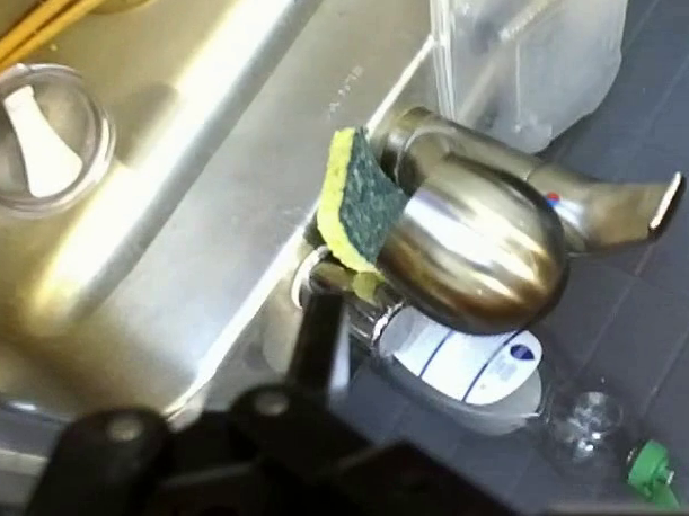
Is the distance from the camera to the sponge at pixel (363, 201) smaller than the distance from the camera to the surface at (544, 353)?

Yes.

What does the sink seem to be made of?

The sink seems to be made of stainless steel.

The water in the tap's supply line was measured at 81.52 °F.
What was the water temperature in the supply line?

The water in the supply line was at 81.52 °F.

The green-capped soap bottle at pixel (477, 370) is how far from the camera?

Approximately 521 mm.

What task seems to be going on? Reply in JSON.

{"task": "cleaning up at a kitchen sink"}

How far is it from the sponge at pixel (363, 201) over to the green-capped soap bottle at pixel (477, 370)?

Approximately 138 mm.

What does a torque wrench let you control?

A torque wrench lets you control how tightly a bolt or nut is turned.

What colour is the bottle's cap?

The bottle's cap is green.

